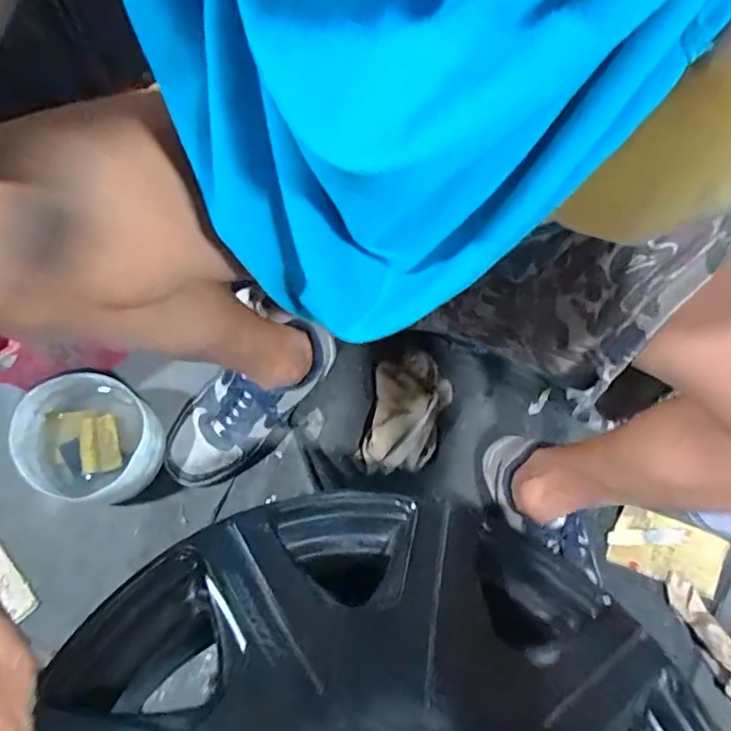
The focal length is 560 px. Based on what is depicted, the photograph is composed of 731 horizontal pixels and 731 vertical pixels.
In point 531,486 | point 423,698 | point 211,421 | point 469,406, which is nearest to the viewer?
point 423,698

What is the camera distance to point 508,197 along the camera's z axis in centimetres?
23.4

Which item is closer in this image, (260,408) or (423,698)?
(423,698)

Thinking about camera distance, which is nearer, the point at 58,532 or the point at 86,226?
the point at 86,226

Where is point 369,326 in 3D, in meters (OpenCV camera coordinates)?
(0.002, -0.020, 0.359)

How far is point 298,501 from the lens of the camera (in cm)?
48.6

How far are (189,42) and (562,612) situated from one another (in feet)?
1.715

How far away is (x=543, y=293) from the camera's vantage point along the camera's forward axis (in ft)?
1.632

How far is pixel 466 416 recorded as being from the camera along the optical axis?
0.778 metres

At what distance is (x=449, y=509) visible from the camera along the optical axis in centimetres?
52.1

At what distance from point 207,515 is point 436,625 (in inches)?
14.91

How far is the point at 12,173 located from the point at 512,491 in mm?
559

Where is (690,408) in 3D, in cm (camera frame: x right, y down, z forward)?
(24.7, 3.7, 43.2)

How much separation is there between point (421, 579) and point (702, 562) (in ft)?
1.517

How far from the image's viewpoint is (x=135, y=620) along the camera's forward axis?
1.273 feet

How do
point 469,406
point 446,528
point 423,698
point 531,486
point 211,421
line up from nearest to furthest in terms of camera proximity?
1. point 423,698
2. point 446,528
3. point 531,486
4. point 211,421
5. point 469,406

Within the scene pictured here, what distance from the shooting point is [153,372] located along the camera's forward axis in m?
0.769

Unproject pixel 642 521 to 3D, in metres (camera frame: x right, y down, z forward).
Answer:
(0.364, 0.211, 0.724)

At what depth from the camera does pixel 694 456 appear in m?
0.414

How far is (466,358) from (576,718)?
477 millimetres

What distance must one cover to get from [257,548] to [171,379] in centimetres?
40.0

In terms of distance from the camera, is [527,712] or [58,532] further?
[58,532]

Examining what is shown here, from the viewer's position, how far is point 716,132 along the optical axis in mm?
204
